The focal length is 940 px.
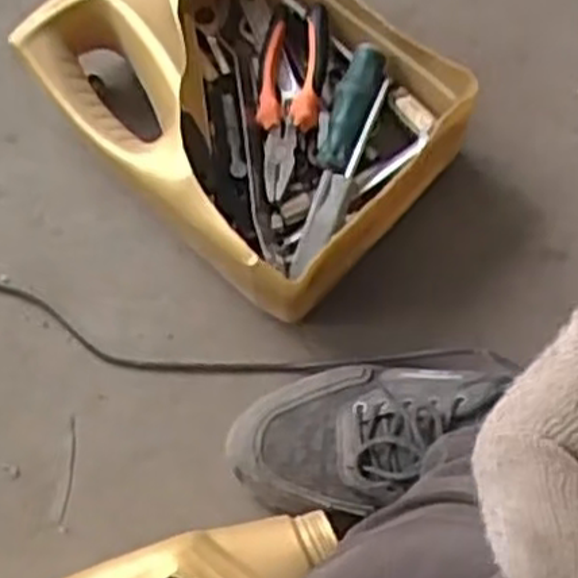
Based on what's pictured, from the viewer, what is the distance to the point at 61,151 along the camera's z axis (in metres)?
0.748

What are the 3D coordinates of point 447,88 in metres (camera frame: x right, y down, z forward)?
(0.117, -0.145, 0.713)

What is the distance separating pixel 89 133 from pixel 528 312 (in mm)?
350

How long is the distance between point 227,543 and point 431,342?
0.232m

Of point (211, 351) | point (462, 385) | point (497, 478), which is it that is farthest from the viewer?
point (211, 351)

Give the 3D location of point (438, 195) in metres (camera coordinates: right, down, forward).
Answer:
(0.117, -0.072, 0.748)

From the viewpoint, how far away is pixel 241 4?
77.6 cm

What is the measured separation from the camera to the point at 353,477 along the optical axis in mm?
612

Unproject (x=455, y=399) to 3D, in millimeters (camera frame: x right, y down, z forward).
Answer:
(107, 71, 596)

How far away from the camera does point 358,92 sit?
2.294ft

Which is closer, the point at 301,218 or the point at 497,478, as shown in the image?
the point at 497,478

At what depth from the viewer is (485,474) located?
0.199m

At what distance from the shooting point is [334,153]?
2.320 feet

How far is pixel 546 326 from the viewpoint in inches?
27.98

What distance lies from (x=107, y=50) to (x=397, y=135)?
230 millimetres

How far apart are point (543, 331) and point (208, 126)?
0.299 m

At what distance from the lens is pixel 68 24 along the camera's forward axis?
0.693m

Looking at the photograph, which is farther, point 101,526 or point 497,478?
point 101,526

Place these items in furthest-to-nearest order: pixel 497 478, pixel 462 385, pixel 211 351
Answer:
pixel 211 351 > pixel 462 385 > pixel 497 478

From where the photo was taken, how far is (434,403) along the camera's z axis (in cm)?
59.8

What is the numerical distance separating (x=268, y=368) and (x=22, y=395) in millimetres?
183

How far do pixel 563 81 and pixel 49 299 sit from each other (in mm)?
462
